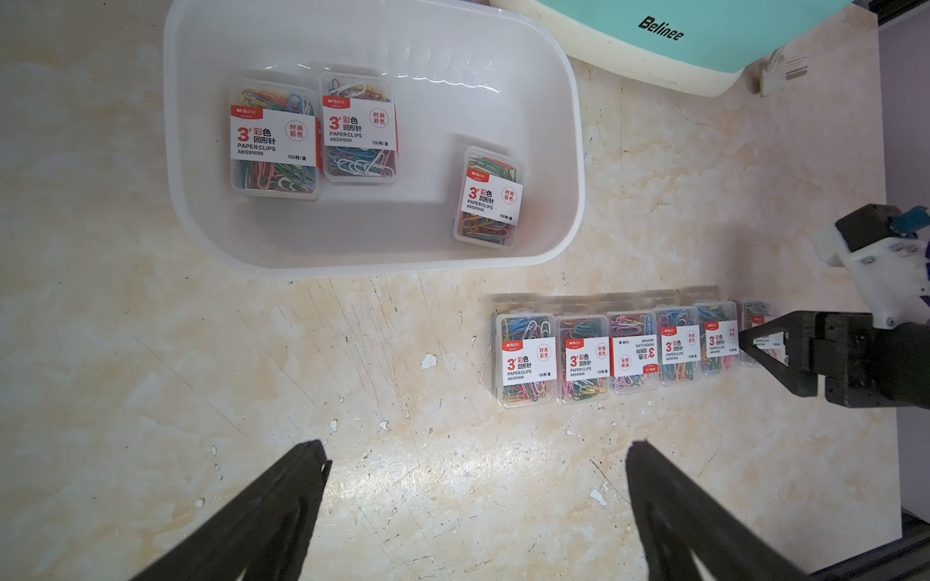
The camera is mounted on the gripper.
the white low-walled plastic storage box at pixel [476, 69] in-plane end effector correction (mm): 7 right, 112 up
the white low-walled plastic storage box camera depth (mm): 259
